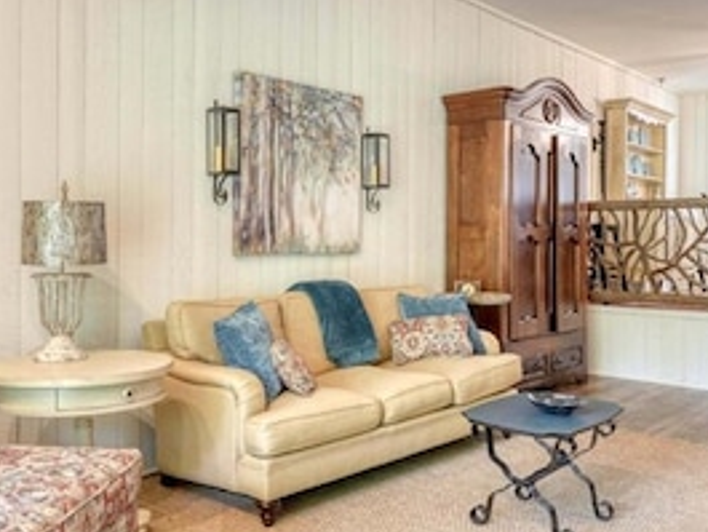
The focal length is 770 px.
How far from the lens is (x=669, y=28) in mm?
6723

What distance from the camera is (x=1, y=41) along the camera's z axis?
3.20m

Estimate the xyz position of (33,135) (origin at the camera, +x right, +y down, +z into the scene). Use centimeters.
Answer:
(-142, -58, 331)

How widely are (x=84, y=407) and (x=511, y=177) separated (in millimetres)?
3676

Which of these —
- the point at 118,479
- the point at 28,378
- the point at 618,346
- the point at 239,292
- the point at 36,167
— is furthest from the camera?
the point at 618,346

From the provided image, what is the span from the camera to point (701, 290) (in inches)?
264

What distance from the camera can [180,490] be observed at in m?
3.62

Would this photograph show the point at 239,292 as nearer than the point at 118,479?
No

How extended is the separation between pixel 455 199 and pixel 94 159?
2953mm

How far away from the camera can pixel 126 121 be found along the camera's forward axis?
3664 millimetres

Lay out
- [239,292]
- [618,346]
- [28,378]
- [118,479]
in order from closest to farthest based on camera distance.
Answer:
[118,479] < [28,378] < [239,292] < [618,346]

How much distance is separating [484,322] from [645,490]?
1932 mm

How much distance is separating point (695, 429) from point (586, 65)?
13.4 feet

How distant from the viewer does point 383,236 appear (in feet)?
17.3

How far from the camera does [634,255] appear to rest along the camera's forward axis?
274 inches

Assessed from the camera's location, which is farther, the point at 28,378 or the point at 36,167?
the point at 36,167

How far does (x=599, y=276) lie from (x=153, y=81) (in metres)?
4.73

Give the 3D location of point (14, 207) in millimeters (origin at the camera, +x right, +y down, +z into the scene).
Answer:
(-1471, -257, 3254)

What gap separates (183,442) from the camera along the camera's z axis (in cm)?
348

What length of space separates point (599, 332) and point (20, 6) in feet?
17.7

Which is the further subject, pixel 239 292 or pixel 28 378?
pixel 239 292

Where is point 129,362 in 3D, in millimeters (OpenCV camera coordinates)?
(-896, 379, 3024)

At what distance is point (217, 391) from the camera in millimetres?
3309
